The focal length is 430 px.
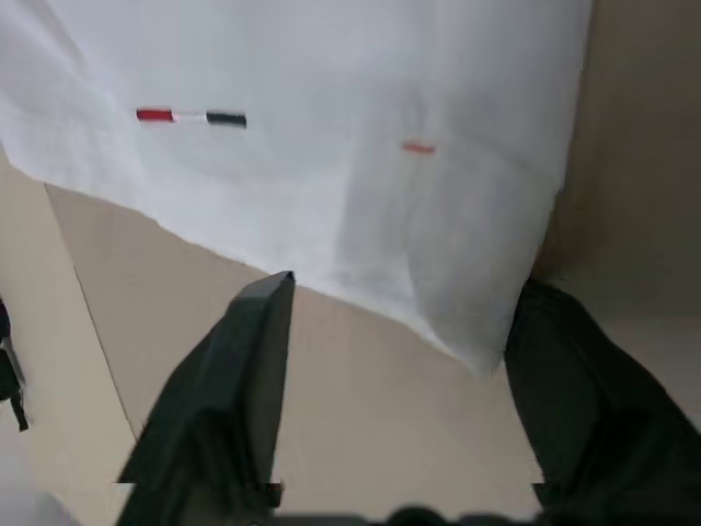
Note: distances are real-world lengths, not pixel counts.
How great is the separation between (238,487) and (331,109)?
77mm

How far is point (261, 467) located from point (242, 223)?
0.083 m

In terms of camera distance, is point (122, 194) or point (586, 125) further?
point (122, 194)

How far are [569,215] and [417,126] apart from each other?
0.033 meters

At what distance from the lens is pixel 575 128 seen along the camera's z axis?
7.5cm

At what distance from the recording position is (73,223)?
22.6cm

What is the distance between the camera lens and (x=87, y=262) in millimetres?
233

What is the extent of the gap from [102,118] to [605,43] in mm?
170

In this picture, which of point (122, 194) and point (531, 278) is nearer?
point (531, 278)

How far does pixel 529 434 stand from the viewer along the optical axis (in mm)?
79

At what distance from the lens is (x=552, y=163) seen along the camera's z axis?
0.251 ft

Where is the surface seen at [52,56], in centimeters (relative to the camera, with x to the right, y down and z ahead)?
(-11.4, -8.1, 16.6)

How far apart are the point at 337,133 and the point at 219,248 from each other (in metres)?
0.073

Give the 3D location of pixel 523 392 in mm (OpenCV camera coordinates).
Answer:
(33, 24, 81)

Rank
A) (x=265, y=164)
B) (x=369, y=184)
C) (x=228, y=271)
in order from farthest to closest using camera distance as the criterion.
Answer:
(x=228, y=271)
(x=265, y=164)
(x=369, y=184)

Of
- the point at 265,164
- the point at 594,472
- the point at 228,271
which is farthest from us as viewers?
the point at 228,271

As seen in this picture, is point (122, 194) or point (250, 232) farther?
point (122, 194)

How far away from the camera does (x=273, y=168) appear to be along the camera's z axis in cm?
11.8

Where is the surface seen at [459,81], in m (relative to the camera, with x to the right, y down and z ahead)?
(0.020, -0.033, 0.078)

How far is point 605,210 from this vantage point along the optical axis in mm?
78

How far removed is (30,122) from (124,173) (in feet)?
0.195

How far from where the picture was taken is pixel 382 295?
0.100 meters

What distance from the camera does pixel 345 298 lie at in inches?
4.44
